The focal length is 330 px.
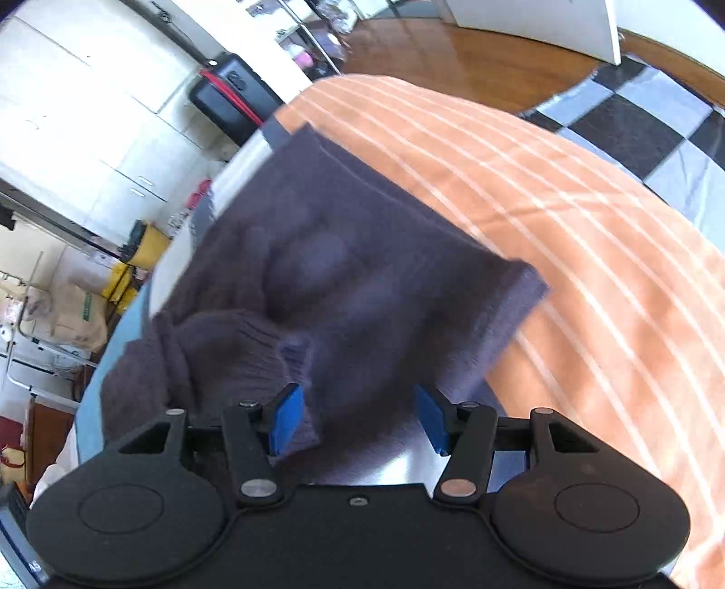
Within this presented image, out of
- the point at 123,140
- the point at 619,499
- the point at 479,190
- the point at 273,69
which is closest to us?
the point at 619,499

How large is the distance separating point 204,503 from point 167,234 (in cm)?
189.7

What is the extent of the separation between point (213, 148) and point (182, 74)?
492mm

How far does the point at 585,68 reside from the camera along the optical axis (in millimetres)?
816

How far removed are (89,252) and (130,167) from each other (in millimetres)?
544

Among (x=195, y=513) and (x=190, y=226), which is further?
(x=190, y=226)

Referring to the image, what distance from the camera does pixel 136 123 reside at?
124.5 centimetres

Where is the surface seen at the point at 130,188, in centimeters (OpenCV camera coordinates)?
(-121.5, -69.0, 140.7)

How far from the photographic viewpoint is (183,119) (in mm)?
1411

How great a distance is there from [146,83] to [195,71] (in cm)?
27.9

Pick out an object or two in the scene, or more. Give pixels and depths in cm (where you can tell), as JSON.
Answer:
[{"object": "sweater", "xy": [317, 281]}, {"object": "red strap", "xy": [231, 98], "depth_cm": 87.0}]

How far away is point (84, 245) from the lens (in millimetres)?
1407

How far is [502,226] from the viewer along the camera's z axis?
242 millimetres

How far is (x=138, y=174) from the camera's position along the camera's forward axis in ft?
4.599

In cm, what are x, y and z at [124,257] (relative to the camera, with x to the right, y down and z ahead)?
(-115.4, -30.0, 136.2)

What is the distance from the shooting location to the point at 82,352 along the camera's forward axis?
52.35 inches

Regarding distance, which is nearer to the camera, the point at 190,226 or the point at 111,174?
the point at 190,226

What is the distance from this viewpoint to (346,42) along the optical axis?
5.824 ft
